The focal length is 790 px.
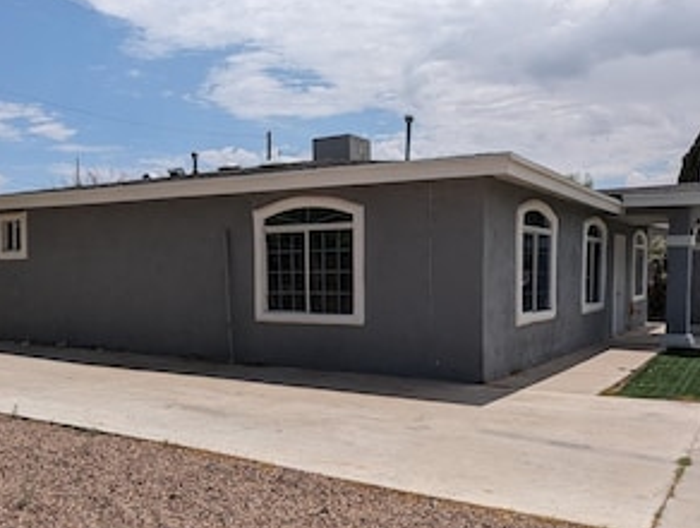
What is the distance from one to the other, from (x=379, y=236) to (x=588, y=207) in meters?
5.69

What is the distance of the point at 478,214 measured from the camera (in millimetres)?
9660

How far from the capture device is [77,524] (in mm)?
4542

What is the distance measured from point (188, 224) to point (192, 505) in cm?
777

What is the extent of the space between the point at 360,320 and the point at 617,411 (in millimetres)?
3544

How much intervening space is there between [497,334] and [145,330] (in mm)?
5935

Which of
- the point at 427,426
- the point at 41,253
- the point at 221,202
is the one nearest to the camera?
the point at 427,426

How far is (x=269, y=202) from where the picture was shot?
11356mm

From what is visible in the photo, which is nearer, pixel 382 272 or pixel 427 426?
pixel 427 426

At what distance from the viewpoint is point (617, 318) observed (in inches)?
673

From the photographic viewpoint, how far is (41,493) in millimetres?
5163

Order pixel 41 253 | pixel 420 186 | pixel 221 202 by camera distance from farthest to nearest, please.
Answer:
pixel 41 253 > pixel 221 202 > pixel 420 186

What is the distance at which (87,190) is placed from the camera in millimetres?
13230

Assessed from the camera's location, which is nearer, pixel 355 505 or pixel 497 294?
pixel 355 505

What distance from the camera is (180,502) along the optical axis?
4995mm

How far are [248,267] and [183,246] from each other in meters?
1.36

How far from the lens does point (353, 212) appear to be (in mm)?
10500

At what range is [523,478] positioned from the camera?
5.73m

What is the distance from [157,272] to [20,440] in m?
6.15

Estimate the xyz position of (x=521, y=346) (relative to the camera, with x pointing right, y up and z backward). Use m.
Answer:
(2.37, -1.16, -11.10)

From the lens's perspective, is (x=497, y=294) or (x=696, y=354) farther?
(x=696, y=354)

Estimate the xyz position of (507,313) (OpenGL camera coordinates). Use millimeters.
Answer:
(2044, -656, -10479)

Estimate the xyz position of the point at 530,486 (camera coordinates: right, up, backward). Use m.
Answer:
(1.26, -1.56, -5.56)
